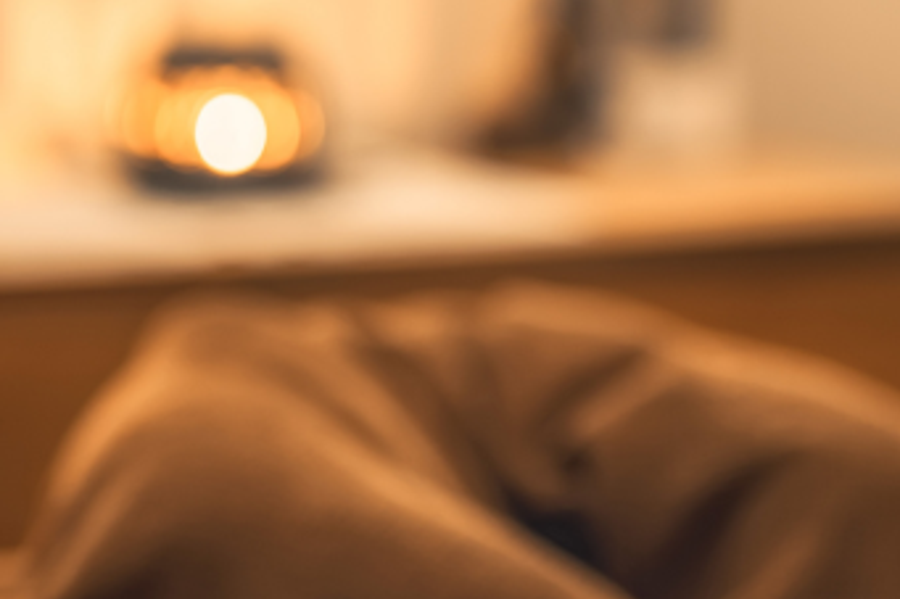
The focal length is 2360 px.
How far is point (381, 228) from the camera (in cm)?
138.9
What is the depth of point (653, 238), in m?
1.439
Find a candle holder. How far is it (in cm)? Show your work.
Pixel: (220, 120)
Edges: (112, 122), (323, 120)
Size in the image = √((323 - 112)² + (122 - 120)²) = 211 px
True size ≈ 13.0 cm
Depth = focal length · true size / size in the image = 2360 · 13.0 / 211 = 145.4 cm
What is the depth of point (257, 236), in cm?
137.3
